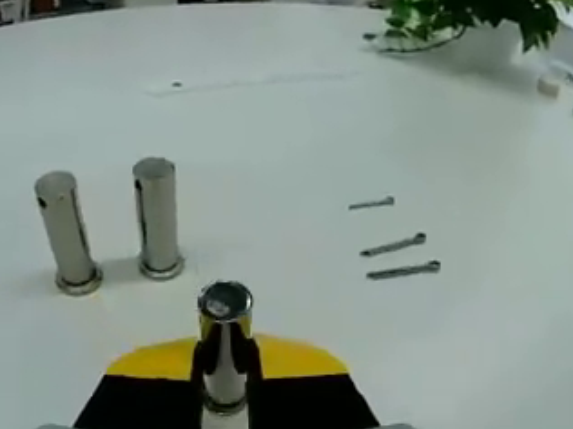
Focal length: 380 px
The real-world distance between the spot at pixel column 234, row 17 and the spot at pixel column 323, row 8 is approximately 16.5 inches.
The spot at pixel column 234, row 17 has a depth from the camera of 30.3 inches.
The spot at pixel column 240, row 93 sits 16.0 inches from the camera.
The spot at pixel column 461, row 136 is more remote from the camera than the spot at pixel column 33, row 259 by 8.8 inches.
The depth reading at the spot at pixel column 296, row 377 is 3.4 inches.
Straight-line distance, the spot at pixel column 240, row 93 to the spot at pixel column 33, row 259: 11.5 inches.
